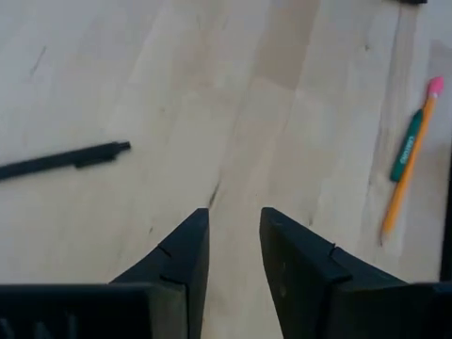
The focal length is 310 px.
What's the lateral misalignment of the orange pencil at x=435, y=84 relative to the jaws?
It's 9.3 in right.
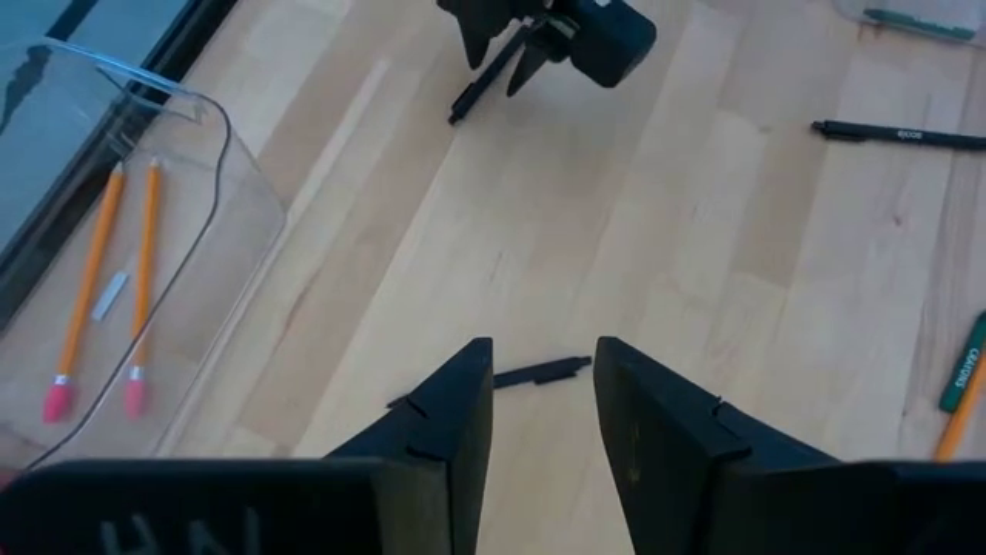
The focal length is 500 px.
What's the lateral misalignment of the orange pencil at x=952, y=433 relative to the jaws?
It's 11.8 in right.
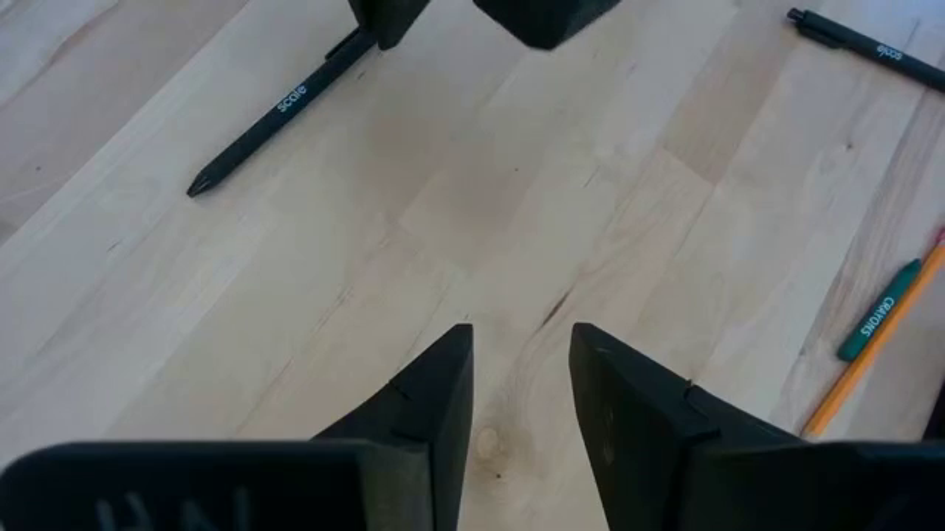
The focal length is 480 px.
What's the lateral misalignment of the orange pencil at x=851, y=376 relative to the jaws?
It's 8.4 in right.
